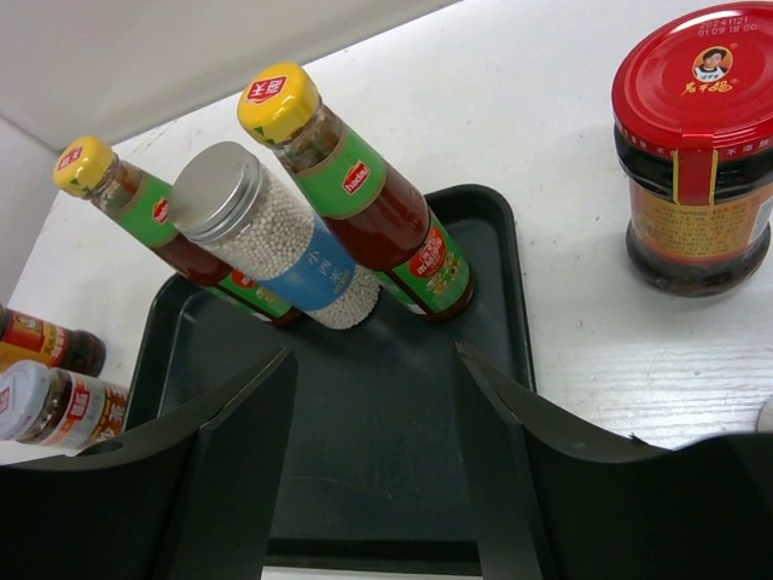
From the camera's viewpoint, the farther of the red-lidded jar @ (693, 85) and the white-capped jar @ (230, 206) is the white-capped jar.
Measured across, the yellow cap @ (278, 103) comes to 1.2 in.
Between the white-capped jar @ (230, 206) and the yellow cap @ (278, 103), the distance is 3.1 in.
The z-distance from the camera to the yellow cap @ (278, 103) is 7.1 in.
